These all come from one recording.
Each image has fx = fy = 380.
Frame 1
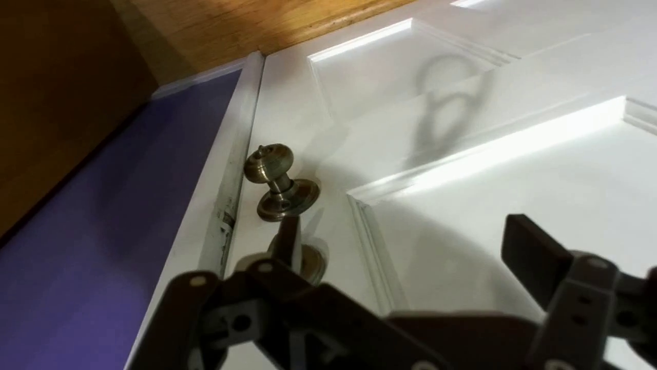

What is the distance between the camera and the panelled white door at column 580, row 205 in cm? 29.0
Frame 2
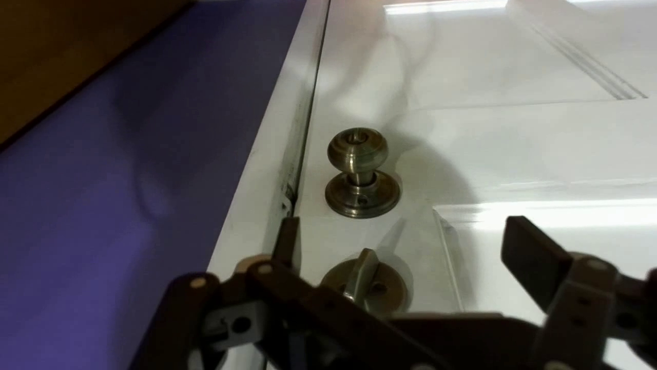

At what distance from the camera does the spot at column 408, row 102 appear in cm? 49.6
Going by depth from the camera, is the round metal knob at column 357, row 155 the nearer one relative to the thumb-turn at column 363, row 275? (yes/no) No.
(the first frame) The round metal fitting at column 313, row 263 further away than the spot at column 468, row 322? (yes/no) Yes.
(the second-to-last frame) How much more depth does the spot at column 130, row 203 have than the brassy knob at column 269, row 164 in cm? 16.7
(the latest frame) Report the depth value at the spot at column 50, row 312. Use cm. 27.6
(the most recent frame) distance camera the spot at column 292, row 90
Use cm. 50.1
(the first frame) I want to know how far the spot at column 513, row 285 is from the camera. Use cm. 24.9
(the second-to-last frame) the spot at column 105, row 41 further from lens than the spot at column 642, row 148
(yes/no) Yes.
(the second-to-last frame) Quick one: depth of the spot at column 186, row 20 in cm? 110.0
